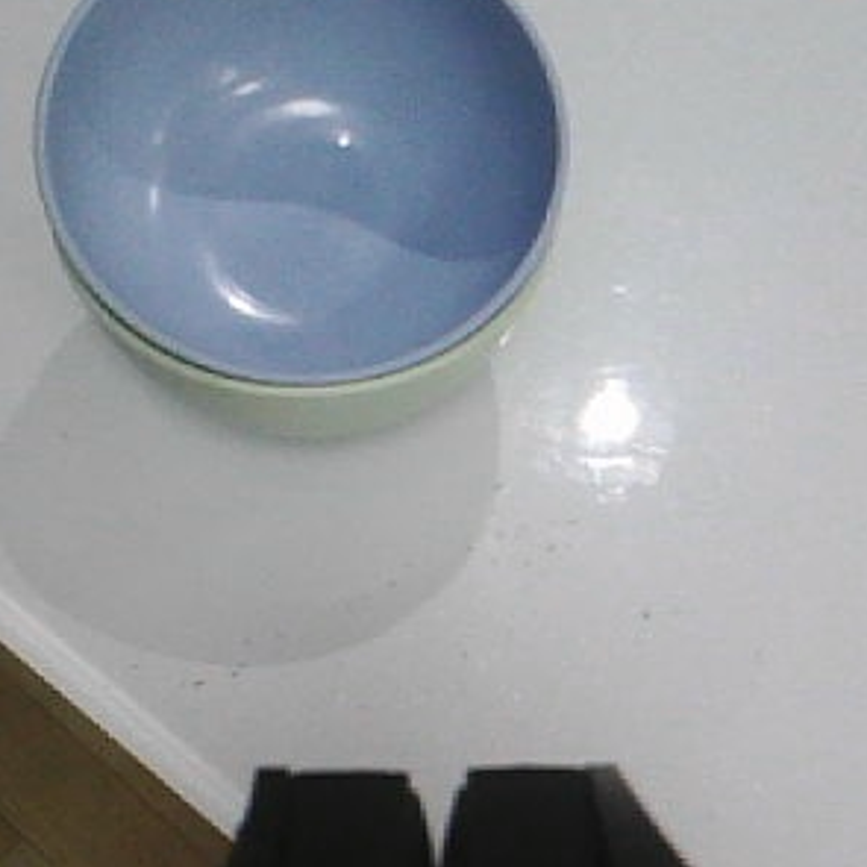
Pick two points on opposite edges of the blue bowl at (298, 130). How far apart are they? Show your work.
Real size ≈ 13.4 cm
Edges: (39, 146), (559, 146)
Size in pixels = 559 - 39 = 520 px
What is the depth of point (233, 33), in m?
0.404
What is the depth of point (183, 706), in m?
0.369
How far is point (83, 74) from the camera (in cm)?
37.9
